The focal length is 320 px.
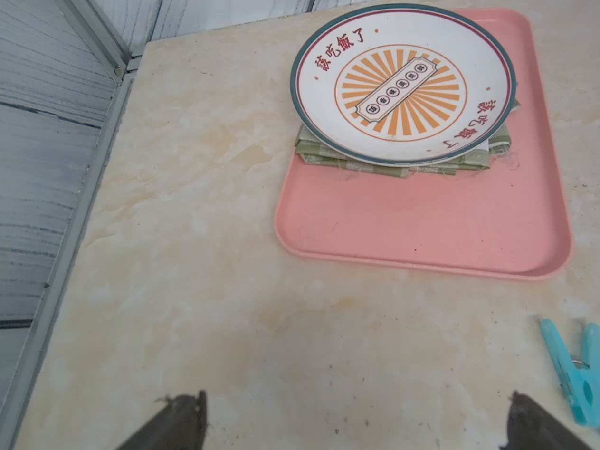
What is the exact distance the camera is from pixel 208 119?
1.139 feet

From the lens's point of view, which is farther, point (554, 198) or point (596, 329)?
point (554, 198)

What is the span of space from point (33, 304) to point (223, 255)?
21.7 centimetres

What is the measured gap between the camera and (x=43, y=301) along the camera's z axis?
34.6 centimetres

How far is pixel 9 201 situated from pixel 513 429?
0.43m

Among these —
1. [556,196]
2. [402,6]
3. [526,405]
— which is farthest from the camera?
[402,6]

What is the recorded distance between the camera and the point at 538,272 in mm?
200

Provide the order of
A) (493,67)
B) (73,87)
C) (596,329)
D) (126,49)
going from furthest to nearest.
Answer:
(126,49) → (73,87) → (493,67) → (596,329)

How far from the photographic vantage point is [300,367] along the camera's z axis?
0.691ft

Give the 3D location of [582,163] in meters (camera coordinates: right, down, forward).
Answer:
(0.229, -0.047, 0.231)

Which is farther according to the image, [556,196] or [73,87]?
[73,87]

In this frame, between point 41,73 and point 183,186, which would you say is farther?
point 41,73

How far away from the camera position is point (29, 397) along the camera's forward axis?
0.27 metres

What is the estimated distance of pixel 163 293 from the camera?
26.0cm

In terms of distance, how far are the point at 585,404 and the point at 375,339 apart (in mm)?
119

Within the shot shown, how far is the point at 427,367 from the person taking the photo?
0.19 meters

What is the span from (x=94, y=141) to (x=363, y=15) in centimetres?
36.7

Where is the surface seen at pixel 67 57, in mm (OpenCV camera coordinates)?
(-282, -193, 432)

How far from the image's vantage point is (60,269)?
1.051ft

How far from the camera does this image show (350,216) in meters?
0.25

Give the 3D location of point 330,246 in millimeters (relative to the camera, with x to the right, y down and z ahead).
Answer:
(25, 16, 245)

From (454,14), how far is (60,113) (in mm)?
449

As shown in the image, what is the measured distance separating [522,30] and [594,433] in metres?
0.34
